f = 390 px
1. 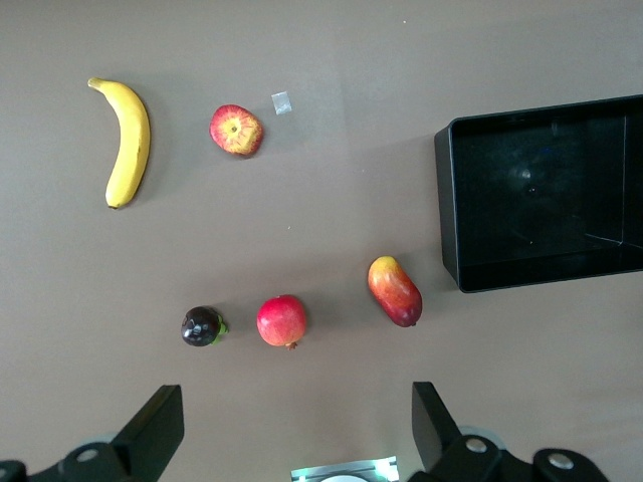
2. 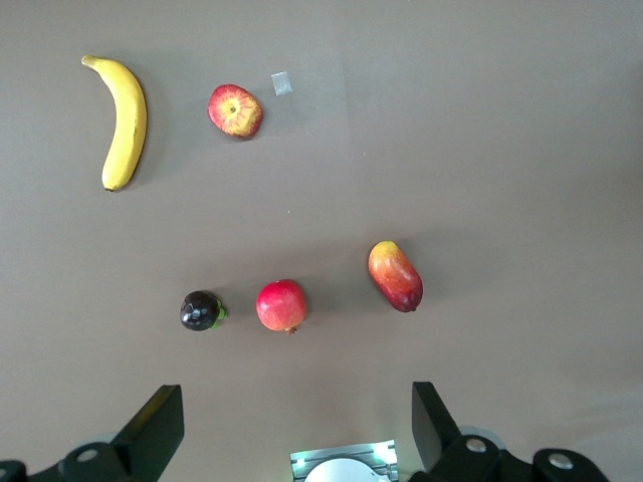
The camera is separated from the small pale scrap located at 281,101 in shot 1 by 59 cm.
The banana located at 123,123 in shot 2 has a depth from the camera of 56 cm.
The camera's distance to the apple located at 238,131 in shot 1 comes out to 54 cm.
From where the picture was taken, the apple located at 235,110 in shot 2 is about 53 cm away.
